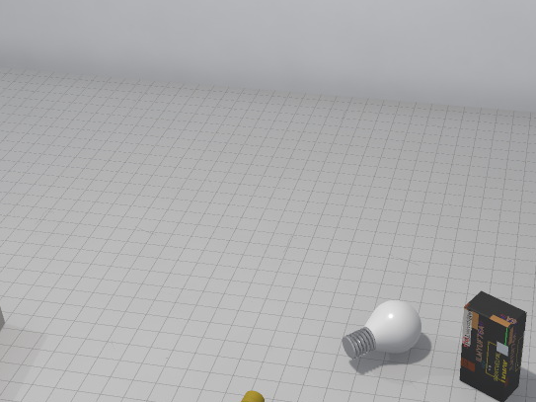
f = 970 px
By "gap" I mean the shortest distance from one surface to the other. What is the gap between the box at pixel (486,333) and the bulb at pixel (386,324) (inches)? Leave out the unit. 1.4
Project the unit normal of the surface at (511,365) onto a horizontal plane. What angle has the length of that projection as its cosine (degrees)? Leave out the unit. 0
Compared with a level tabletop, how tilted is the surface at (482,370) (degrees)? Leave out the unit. 90
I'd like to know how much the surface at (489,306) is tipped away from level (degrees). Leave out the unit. 0
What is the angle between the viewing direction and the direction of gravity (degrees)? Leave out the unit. 56
